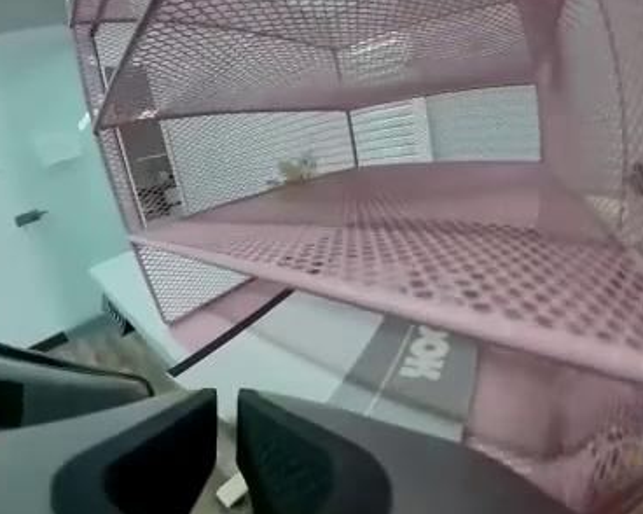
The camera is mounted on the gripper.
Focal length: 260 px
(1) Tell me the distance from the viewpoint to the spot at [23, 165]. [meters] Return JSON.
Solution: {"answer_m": 0.929}
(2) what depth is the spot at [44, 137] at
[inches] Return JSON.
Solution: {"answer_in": 40.3}
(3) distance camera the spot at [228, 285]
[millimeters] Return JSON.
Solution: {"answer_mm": 231}
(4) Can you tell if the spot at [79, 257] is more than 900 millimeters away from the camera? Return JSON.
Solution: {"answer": true}
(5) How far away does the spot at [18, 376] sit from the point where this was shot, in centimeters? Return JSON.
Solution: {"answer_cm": 4.8}
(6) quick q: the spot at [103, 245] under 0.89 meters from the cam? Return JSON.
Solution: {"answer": false}
